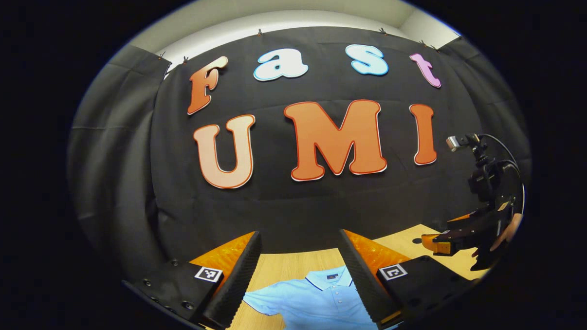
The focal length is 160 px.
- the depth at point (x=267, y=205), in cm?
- About 59.7 centimetres
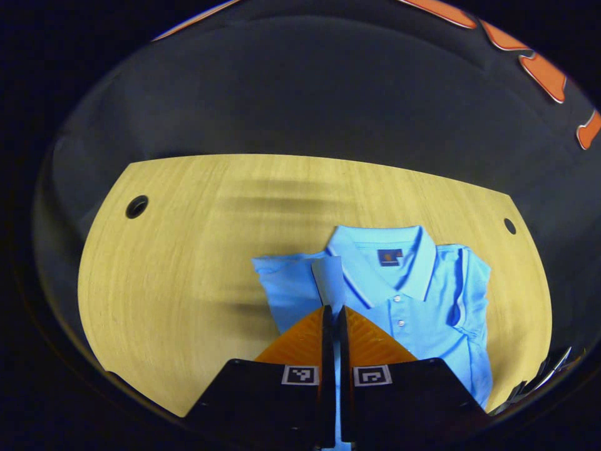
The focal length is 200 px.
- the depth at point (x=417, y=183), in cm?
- About 35.6 centimetres
